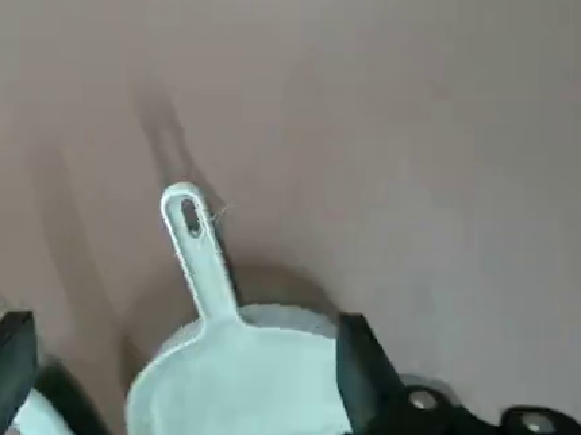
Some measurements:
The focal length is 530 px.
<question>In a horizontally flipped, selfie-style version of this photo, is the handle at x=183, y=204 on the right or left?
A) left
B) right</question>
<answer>B</answer>
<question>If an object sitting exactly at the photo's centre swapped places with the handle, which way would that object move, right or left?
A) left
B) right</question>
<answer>A</answer>
